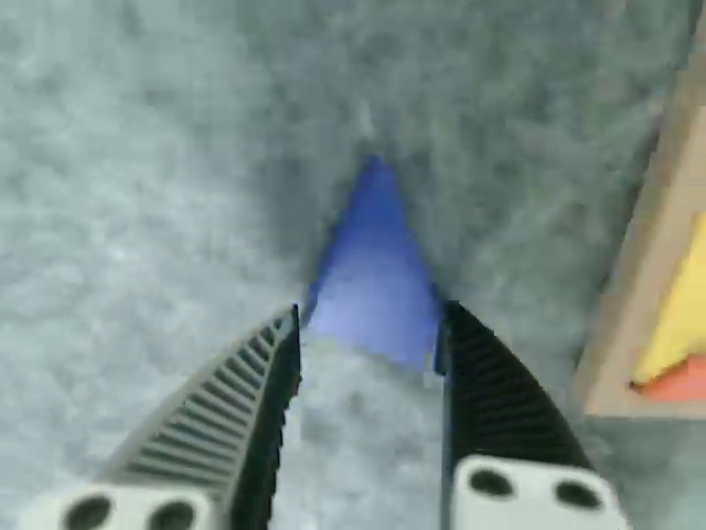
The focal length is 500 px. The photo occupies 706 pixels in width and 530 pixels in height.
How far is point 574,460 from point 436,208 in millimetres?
59

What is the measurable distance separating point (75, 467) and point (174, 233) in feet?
0.292

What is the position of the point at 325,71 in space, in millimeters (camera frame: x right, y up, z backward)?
(-5, 40, -100)

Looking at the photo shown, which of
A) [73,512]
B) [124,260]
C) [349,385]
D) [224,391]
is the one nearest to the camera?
[73,512]

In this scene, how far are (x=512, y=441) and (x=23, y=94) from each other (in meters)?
0.114

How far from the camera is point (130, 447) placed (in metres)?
0.082

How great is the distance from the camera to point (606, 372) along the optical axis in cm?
12.8

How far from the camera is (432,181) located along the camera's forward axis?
0.366ft

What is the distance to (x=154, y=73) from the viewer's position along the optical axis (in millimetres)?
99

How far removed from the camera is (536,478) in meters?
0.073

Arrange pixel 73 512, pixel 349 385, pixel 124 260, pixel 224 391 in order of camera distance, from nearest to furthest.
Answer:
pixel 73 512
pixel 224 391
pixel 124 260
pixel 349 385

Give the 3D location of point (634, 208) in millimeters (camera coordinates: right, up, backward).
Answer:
(66, 15, -117)

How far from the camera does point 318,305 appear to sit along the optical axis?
0.408 feet

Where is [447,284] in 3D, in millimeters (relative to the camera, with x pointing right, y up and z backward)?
(24, -4, -124)

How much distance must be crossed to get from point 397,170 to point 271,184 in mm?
28

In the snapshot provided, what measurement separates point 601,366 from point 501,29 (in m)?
0.085

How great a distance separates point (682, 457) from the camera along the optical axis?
0.518 ft

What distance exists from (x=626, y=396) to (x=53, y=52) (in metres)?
0.156

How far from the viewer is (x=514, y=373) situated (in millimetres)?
101

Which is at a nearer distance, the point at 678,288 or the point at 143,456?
the point at 143,456

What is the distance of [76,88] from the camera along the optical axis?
0.100 metres

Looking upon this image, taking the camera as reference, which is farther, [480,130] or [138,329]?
[138,329]

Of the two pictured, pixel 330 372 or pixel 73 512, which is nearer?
pixel 73 512
